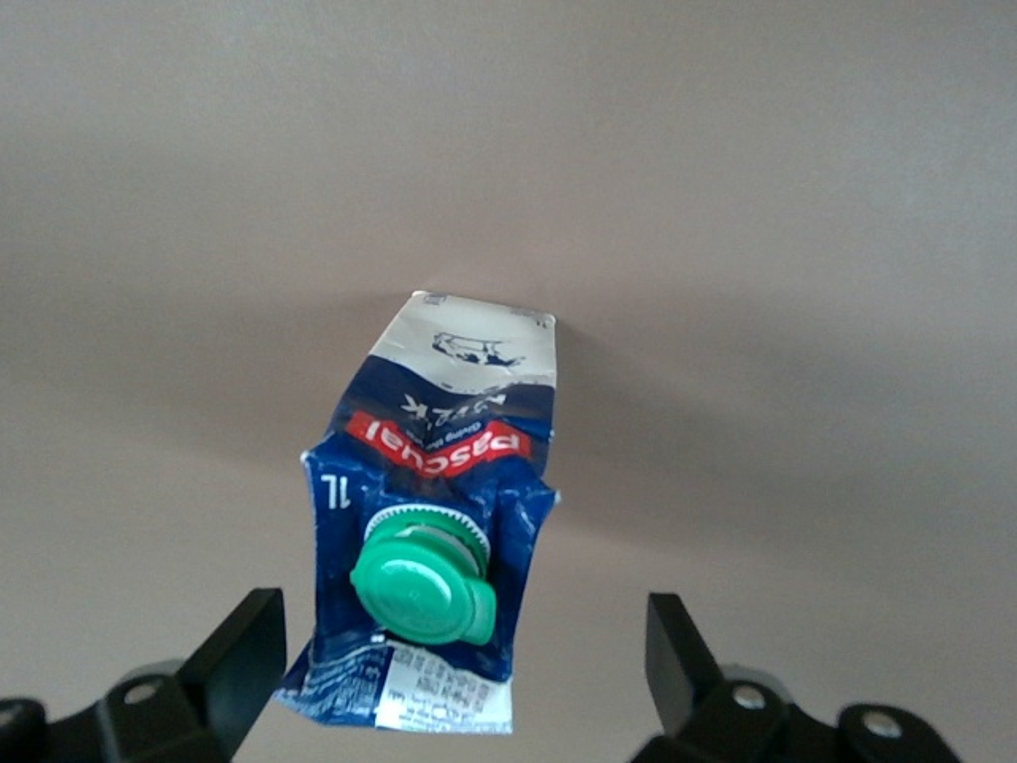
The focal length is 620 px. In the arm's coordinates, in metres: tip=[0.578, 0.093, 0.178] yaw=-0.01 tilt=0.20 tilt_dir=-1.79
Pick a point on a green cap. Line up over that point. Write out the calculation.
Green cap: at (418, 580)
Going straight down, the gripper lands at: (472, 607)
Gap right in the picture ≈ -0.010 m
Gap up in the picture ≈ 0.022 m
Picture right, in the arm's axes = (cos(yaw), sin(yaw)) = (cos(-0.01), sin(-0.01)) = (1.000, -0.010)
Picture up, in the arm's axes = (-sin(yaw), cos(yaw)) = (0.010, 1.000)
Move = gap right · picture right + gap up · picture up = -0.010 · (1.000, -0.010) + 0.022 · (0.010, 1.000) = (-0.010, 0.022) m
New position = tip + move = (0.578, 0.093) + (-0.010, 0.022) = (0.568, 0.115) m
Length of the move = √((-0.010)² + 0.022²) = 0.024 m
Lined up before the move (within 0.02 m)? 0.024 ≥ 0.02, so no
